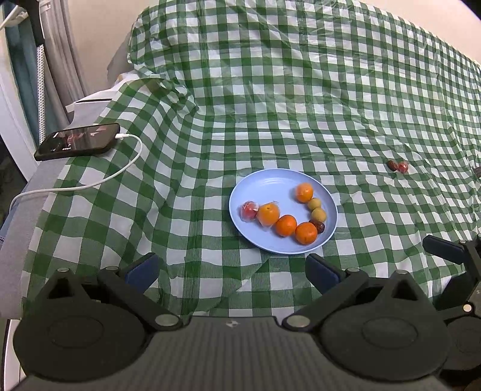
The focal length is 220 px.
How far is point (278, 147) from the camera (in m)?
0.55
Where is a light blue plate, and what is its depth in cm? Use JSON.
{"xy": [263, 186], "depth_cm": 44.9}
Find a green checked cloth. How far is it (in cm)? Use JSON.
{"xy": [326, 90], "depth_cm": 59.3}
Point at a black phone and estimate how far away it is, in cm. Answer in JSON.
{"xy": [97, 139], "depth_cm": 29.9}
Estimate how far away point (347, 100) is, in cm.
59.3
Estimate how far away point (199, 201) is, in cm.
43.0
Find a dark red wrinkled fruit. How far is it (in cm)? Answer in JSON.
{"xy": [393, 166], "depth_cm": 49.0}
